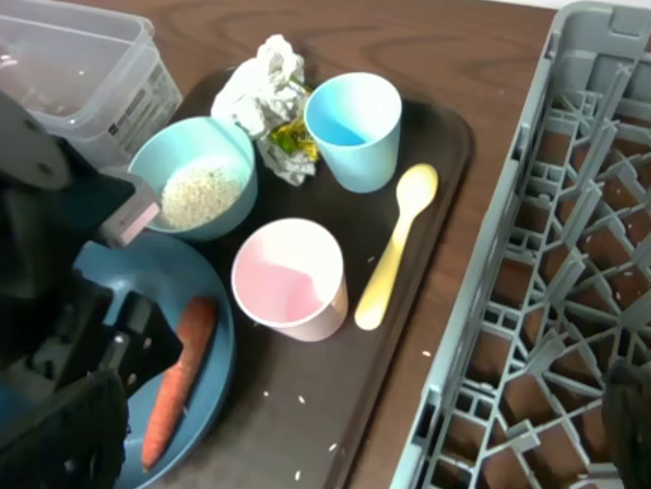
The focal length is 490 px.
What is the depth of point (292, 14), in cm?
57.7
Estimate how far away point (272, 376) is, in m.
0.379
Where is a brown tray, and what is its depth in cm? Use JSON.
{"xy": [274, 435], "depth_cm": 35.9}
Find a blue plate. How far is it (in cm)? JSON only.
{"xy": [157, 268], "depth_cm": 41.4}
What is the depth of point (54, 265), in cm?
23.1
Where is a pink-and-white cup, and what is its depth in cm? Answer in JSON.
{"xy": [287, 267], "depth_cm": 38.1}
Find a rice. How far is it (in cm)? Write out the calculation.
Location: (203, 188)
Endpoints: (161, 217), (229, 171)
Size in pixels = √((229 − 161)² + (217 − 171)²) = 82 px
Physical size ≈ 7.5 cm
Depth = focal length × physical size ÷ size in pixels = 490 × 7.5 ÷ 82 = 44.8 cm
